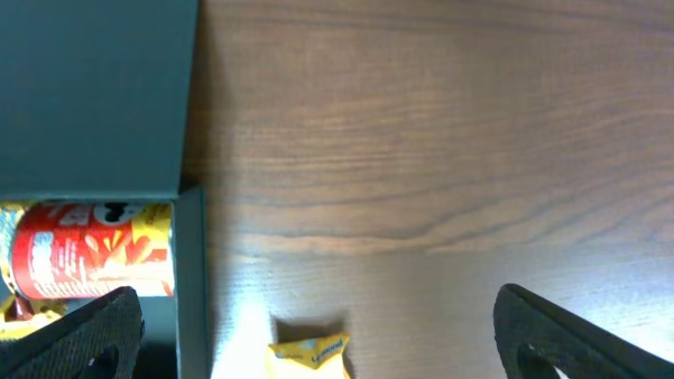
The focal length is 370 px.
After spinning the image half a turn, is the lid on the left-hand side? no
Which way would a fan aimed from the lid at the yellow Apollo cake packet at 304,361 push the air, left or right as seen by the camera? right
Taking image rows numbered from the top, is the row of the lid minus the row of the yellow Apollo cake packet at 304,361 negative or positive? negative
